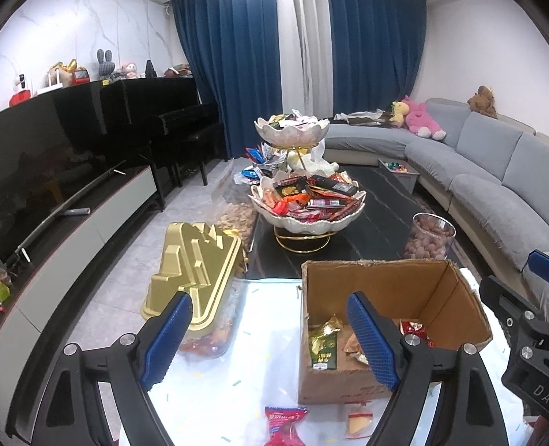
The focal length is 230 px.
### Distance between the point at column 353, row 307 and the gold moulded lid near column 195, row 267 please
Around 25.0 cm.

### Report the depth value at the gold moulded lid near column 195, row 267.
30.1 cm from the camera.

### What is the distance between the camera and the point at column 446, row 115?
Around 161.4 cm.

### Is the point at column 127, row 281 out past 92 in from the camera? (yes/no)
no

